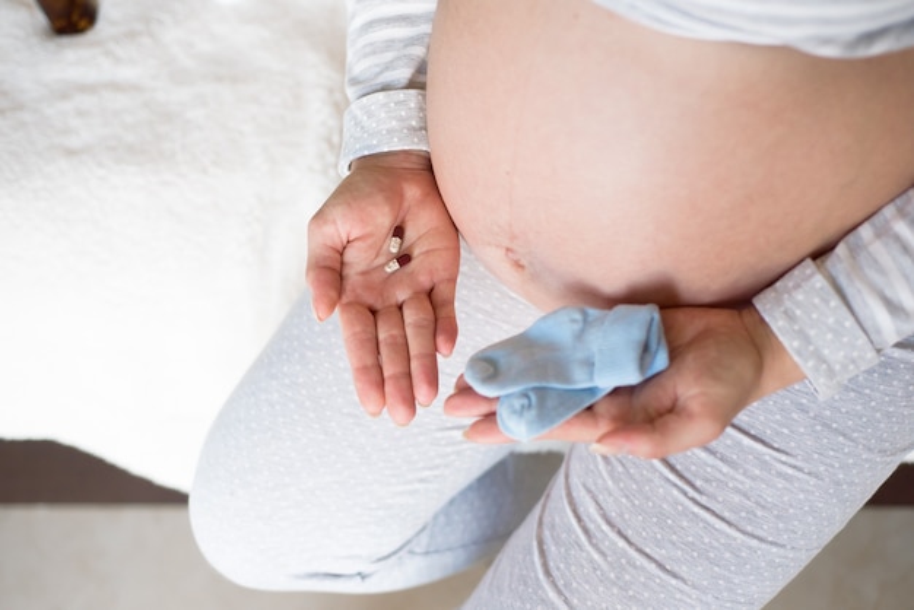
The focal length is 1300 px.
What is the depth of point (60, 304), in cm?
104.2
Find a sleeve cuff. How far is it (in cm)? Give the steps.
Pixel: (816, 329)
Opposite edges: (781, 279), (850, 377)
Apparent size = sqrt((850 - 781)**2 + (377 - 279)**2) = 120 px
True size ~ 7.1 cm
Distance = focal length * true size / apparent size = 1300 * 7.1 / 120 = 76.9 cm
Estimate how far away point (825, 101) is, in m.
0.720
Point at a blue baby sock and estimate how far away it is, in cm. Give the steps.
Pixel: (567, 364)
Opposite edges: (482, 394), (662, 329)
Apparent size = sqrt((662 - 482)**2 + (394 - 329)**2) = 191 px
True size ~ 10.8 cm
Distance = focal length * true size / apparent size = 1300 * 10.8 / 191 = 73.5 cm
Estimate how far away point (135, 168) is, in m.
1.058
